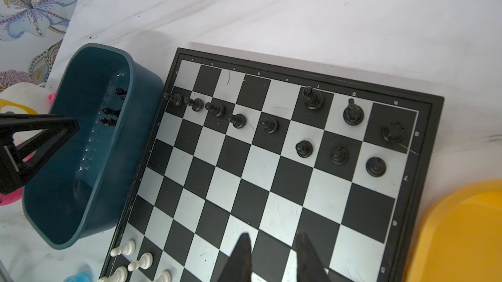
If this photo were flipped top-to-bottom, on which side would the board at (421, 143) appear, right or left? Right
To centre the yellow bin at (497, 232) in the next shot, should the wrist yaw right or left? Right
